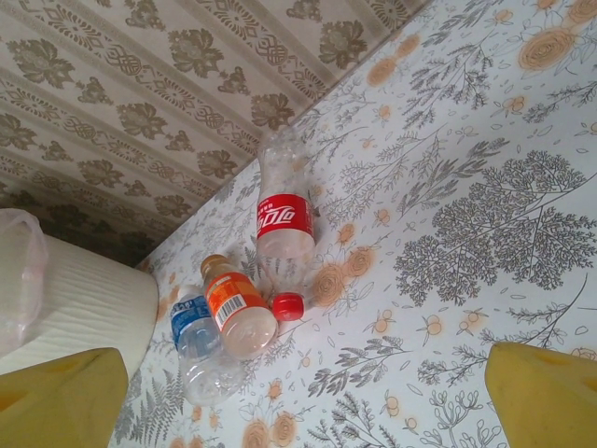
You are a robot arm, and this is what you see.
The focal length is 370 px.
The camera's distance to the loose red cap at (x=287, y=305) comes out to 342 millimetres.
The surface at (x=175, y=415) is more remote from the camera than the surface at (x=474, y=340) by 214 millimetres.
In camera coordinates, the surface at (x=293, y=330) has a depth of 381 millimetres.
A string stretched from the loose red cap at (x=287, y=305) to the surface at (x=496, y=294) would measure 176 millimetres.
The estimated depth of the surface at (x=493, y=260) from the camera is 266 millimetres.
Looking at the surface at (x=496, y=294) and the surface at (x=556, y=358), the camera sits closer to the surface at (x=556, y=358).
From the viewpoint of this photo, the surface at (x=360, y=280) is 345 millimetres away.
